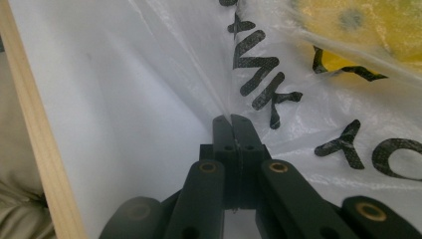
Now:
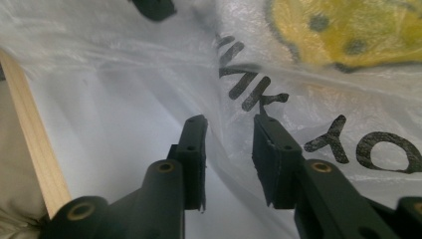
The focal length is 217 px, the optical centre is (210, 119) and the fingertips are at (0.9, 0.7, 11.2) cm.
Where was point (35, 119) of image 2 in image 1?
[34, 96]
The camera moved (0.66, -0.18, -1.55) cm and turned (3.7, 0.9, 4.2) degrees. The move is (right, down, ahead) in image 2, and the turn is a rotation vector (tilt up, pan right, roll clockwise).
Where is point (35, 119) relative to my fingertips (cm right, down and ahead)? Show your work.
Same point in image 1: (34, 96)
Lens distortion: small
Corrected for the turn = (34, 96) rotated by (-3.7, -0.9, -4.2) degrees = (28, 123)
Shift in x = 28 - 35 = -7 px, too small to triangulate
Depth by eye ≈ 15.1 cm
Right of the camera ≈ -12.3 cm
Down from the camera ≈ 0.1 cm
Offset = (right, down, depth) - fingertips = (-12.3, 0.1, 15.1) - (0.9, 0.7, 11.2) = (-13.2, -0.6, 3.9) cm
Would the fingertips close on that exact spot? no
